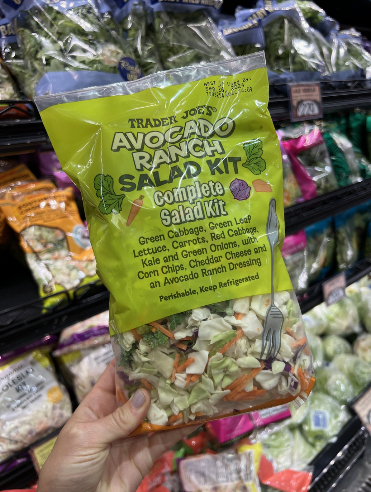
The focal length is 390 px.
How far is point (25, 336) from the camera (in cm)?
44.6
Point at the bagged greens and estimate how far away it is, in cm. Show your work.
Pixel: (183, 225)
Edges: (151, 77), (225, 414)
Apparent size = sqrt((225 - 151)^2 + (414 - 77)^2) = 345 px
Actual size ≈ 33.5 cm
Depth = focal length * actual size / apparent size = 390 * 33.5 / 345 = 37.9 cm
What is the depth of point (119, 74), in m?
0.488
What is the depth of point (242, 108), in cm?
38.8
